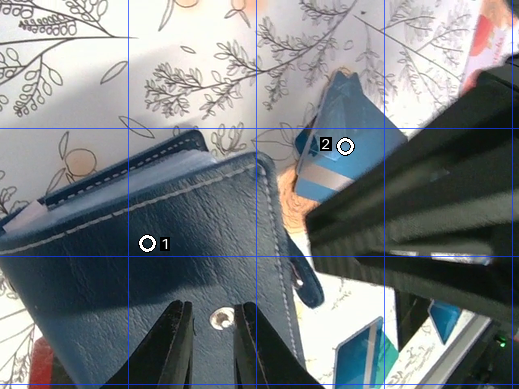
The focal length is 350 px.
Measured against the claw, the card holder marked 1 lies left.
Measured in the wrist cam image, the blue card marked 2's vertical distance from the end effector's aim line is 0.7 in up.
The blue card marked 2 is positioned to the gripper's right.
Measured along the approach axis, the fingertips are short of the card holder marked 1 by 0.3 in.
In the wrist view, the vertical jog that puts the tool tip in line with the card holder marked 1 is 0.8 in up.
